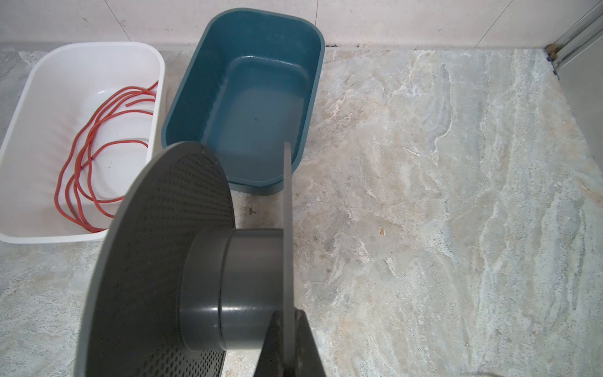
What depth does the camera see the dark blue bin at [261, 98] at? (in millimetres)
Looks like 334 millimetres.
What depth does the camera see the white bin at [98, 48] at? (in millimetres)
Looks like 281 millimetres.
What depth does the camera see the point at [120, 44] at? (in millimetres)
Looks like 279 millimetres.
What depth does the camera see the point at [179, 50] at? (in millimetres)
Looks like 375 millimetres.
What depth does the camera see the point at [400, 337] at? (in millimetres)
Looks like 246 millimetres.
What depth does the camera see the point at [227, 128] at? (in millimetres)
Looks like 316 millimetres.
